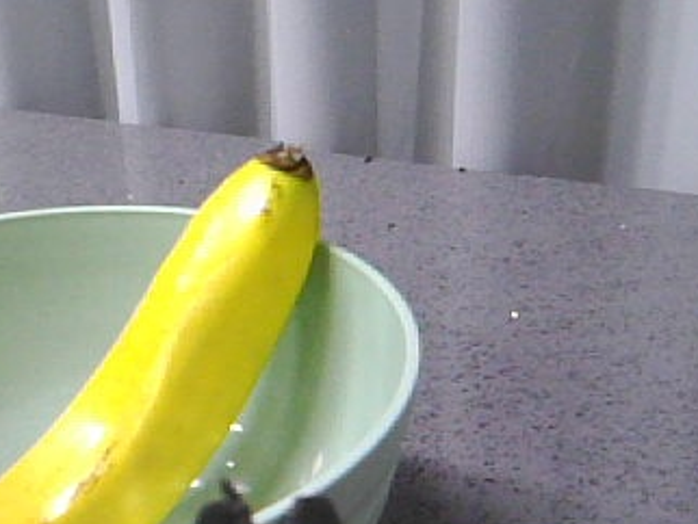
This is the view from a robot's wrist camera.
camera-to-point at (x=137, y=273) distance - 346 millimetres
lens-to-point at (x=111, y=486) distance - 282 millimetres
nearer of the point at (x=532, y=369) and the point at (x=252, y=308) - The point at (x=252, y=308)
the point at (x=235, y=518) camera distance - 105 millimetres
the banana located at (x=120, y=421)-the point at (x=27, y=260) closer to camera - The banana located at (x=120, y=421)
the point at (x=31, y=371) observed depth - 348 millimetres
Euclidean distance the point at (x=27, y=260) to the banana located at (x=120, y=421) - 85 millimetres
